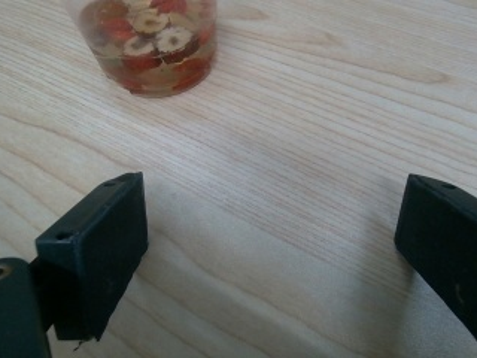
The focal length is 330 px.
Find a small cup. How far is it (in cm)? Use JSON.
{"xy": [149, 39], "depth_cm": 10.6}
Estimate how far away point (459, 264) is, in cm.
6.9
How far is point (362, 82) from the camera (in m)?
0.13
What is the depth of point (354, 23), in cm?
14.9
